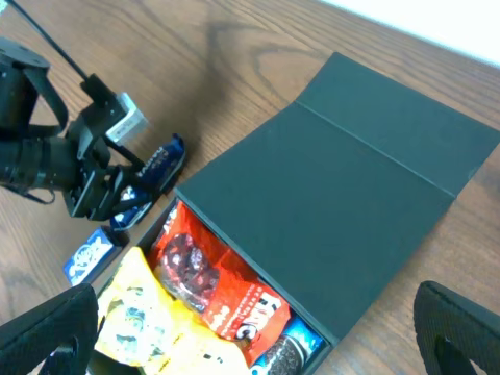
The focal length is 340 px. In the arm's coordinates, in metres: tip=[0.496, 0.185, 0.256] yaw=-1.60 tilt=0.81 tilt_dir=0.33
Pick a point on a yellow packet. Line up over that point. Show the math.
Yellow packet: pixel (155, 338)
Going straight down, the gripper lands at: (335, 302)
Offset right in the image ≈ -0.165 m
Offset up in the image ≈ -0.033 m
Image right, in the arm's axes = (cos(yaw), sin(yaw)) = (cos(-1.60), sin(-1.60)) = (-0.029, -1.000)
Image up, in the arm's axes = (-sin(yaw), cos(yaw)) = (1.000, -0.029)
Move = offset right × image right + offset up × image up = -0.165 × (-0.029, -1.000) + (-0.033) × (1.000, -0.029) = (-0.028, 0.166) m
Target = tip + move = (0.496, 0.185) + (-0.028, 0.166) = (0.468, 0.351) m
Length of the move = √((-0.028)² + 0.166²) = 0.168 m
Lined up before the move (within 0.02 m)? 0.168 ≥ 0.02, so no
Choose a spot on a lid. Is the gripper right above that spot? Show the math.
Lid: pixel (324, 197)
Going straight down, the gripper lands at: (335, 302)
Offset right in the image ≈ -0.008 m
Offset up in the image ≈ 0.097 m
Image right, in the arm's axes = (cos(yaw), sin(yaw)) = (cos(-1.60), sin(-1.60)) = (-0.029, -1.000)
Image up, in the arm's axes = (-sin(yaw), cos(yaw)) = (1.000, -0.029)
Move = offset right × image right + offset up × image up = -0.008 × (-0.029, -1.000) + 0.097 × (1.000, -0.029) = (0.097, 0.005) m
Target = tip + move = (0.496, 0.185) + (0.097, 0.005) = (0.593, 0.190) m
Length of the move = √(0.097² + 0.005²) = 0.097 m
Lined up (within 0.02 m)? 0.097 ≥ 0.02, so no
